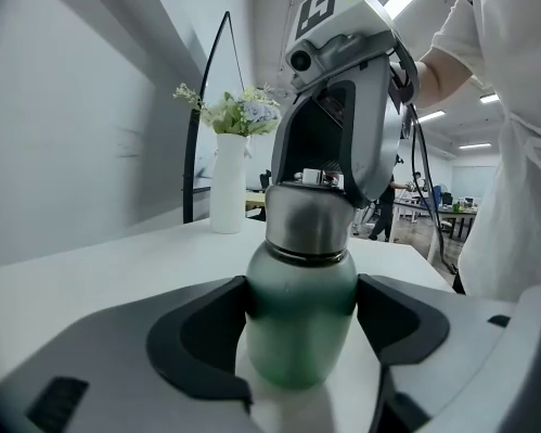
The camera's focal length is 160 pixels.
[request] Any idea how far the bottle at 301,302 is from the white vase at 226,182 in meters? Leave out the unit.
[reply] 0.345
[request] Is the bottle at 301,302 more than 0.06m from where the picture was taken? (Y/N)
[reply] Y.
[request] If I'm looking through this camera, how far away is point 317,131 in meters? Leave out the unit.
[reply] 0.139
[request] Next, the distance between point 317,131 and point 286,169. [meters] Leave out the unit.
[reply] 0.055
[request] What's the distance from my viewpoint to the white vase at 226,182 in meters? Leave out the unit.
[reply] 0.384
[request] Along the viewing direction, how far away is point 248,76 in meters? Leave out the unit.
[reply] 2.208
